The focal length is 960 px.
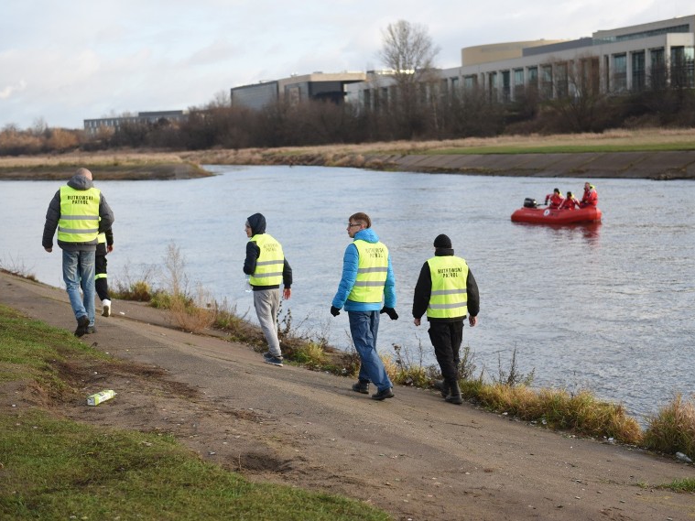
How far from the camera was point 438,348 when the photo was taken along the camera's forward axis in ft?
36.1

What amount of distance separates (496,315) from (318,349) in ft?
17.4

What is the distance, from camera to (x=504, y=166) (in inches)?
2714

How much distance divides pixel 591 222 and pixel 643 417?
2350 centimetres

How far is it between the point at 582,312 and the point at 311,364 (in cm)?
699

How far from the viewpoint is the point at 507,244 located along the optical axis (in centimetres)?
2918

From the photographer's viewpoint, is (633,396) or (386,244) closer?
(633,396)

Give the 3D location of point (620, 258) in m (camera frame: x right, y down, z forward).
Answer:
(7.35, -0.05, 25.68)

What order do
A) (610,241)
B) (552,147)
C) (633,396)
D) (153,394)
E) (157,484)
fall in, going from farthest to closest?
(552,147)
(610,241)
(633,396)
(153,394)
(157,484)

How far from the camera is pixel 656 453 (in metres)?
9.54

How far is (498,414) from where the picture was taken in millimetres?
10996

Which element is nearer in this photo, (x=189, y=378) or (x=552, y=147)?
(x=189, y=378)

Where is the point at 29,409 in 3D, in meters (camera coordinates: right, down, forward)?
(-2.63, 1.24, 7.95)

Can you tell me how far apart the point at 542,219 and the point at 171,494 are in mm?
29994

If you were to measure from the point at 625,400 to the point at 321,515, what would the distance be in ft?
23.7

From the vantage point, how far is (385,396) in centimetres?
1043

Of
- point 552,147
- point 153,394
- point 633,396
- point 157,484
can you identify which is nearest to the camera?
point 157,484

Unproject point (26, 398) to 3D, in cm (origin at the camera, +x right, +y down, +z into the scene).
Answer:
(-278, 120, 830)

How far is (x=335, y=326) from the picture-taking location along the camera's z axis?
17410 millimetres

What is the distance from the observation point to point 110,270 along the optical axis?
80.9ft

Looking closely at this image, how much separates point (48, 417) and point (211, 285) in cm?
1436

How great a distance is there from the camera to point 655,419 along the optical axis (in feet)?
32.8

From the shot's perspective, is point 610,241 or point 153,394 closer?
point 153,394
